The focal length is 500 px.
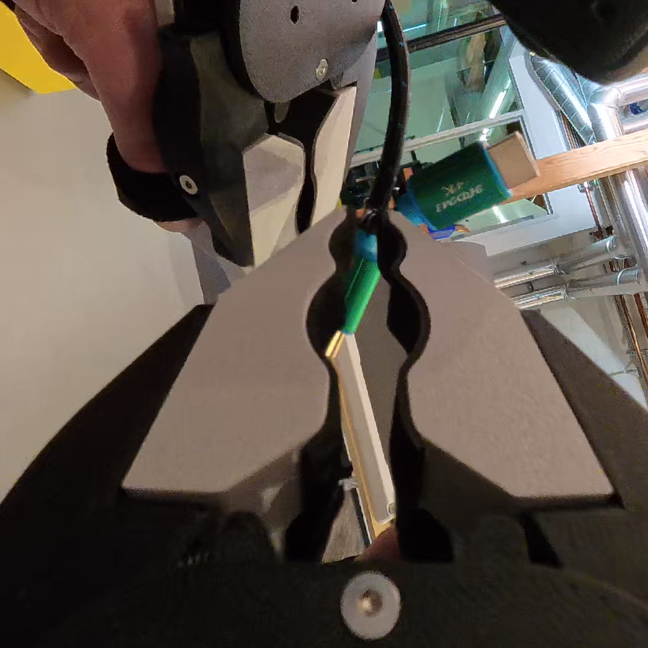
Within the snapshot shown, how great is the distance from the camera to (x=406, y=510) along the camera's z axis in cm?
11.2

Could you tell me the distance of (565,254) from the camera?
4.261m

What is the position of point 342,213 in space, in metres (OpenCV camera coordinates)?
(0.005, -0.029, 0.124)

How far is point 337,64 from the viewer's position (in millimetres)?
141

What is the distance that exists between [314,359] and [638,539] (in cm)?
5.1

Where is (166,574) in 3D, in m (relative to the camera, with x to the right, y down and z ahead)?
(-0.016, 0.025, 0.058)

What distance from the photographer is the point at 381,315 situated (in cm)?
57.0

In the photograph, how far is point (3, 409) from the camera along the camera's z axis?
0.317m

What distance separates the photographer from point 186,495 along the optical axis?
6.9 cm

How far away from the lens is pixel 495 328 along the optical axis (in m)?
0.089

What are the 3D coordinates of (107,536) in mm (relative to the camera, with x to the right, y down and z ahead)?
(-25, 24, 65)

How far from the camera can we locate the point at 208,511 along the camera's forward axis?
0.221 ft

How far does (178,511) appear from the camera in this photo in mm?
67
